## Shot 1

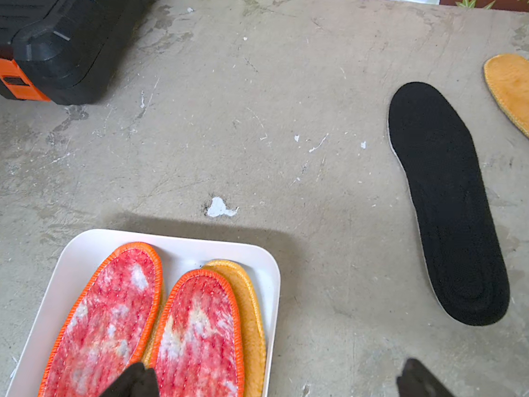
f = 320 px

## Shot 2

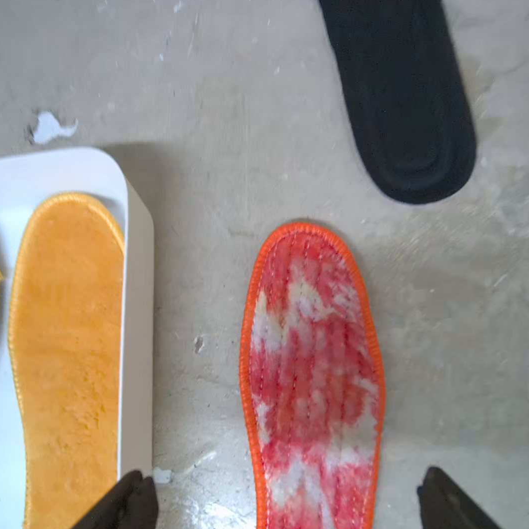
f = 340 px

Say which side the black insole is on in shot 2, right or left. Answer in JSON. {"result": "right"}
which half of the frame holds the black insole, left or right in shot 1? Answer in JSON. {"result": "right"}
